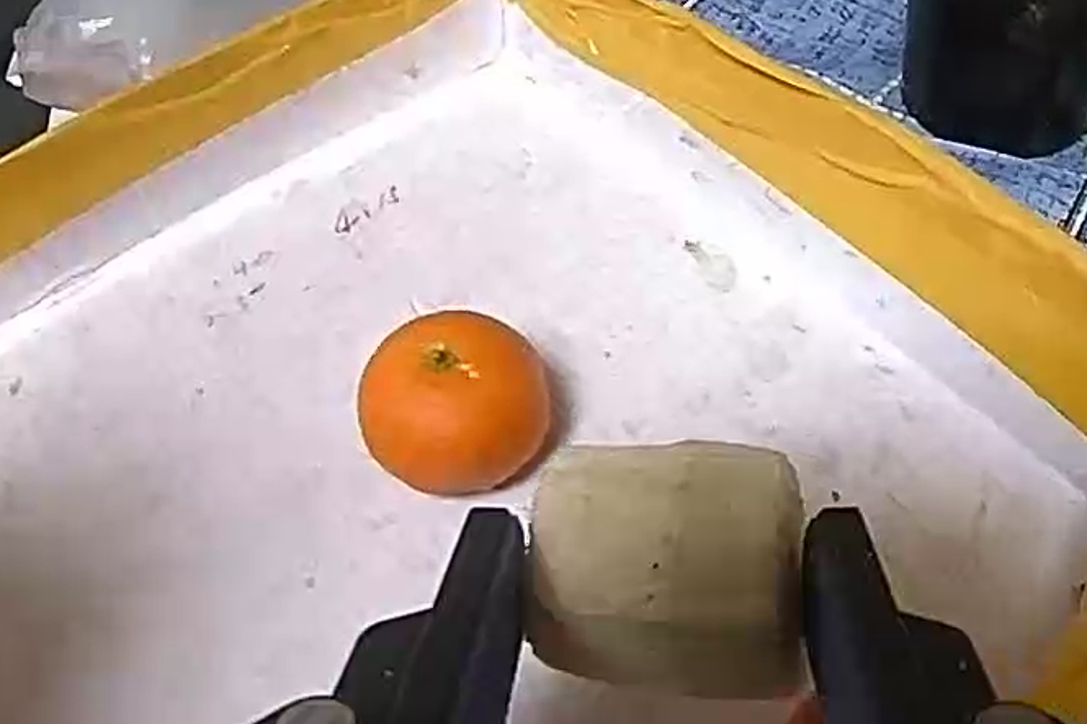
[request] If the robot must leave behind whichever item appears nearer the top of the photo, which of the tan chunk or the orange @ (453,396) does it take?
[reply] the tan chunk
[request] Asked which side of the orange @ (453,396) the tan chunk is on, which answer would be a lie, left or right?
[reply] left
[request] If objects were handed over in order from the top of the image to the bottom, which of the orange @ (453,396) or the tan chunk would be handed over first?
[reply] the orange
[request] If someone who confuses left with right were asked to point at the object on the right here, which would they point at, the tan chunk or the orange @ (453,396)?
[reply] the orange
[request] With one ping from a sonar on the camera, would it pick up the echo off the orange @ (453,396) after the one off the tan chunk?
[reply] yes
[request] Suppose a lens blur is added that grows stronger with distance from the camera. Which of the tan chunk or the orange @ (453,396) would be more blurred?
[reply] the orange
